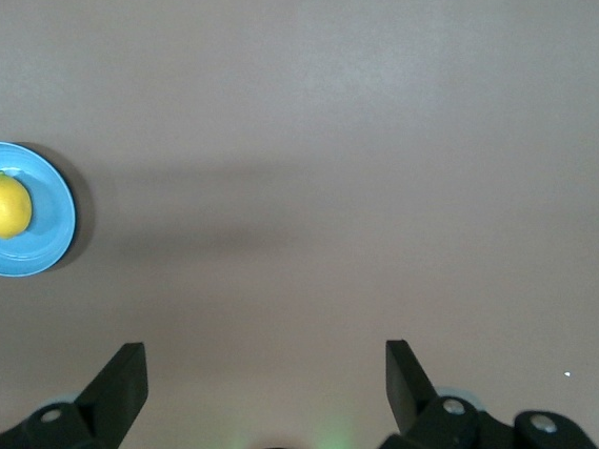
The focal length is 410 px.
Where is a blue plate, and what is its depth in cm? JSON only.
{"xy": [35, 249], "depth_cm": 59.5}
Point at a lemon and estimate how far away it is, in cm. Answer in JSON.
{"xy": [2, 204], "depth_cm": 53.5}
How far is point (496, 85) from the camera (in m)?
0.556
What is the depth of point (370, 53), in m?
0.549
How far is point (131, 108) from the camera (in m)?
0.566
